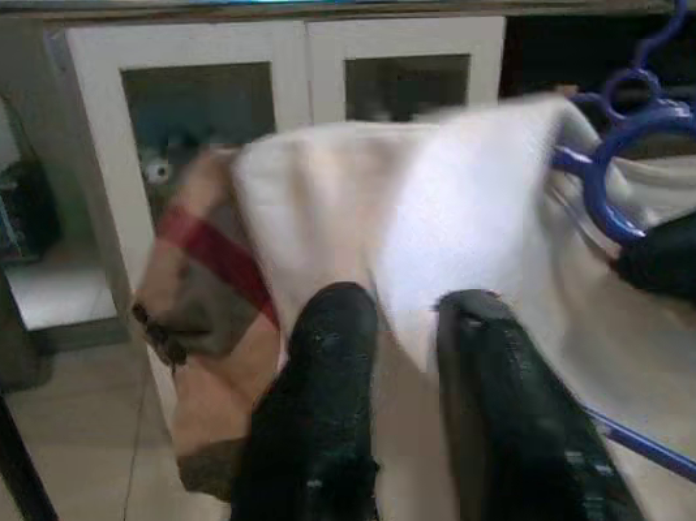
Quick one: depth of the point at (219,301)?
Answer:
262 millimeters.
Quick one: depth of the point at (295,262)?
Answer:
124 millimeters.
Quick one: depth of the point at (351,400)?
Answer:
65 millimeters.
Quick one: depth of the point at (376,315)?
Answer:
90 millimeters.
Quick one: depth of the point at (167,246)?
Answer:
270 millimeters.
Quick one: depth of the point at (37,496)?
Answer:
474 millimeters.
